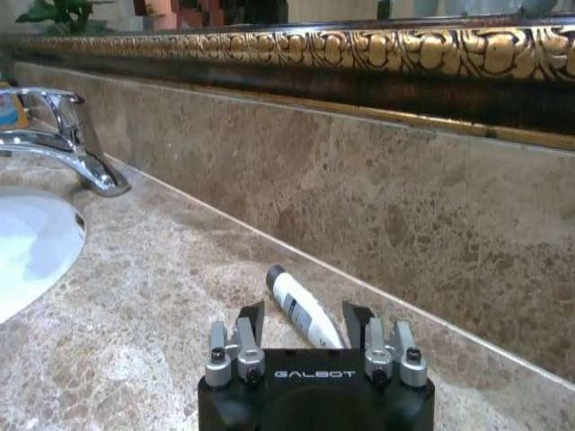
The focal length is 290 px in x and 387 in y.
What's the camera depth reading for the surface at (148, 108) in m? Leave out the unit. 0.482
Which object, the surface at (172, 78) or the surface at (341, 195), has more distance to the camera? surface at (172, 78)
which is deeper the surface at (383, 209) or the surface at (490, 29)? surface at (383, 209)
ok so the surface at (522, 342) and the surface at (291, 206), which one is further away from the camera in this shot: surface at (291, 206)
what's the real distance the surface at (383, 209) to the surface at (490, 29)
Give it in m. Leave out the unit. 0.126
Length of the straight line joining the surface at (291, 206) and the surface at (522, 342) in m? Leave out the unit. 0.227
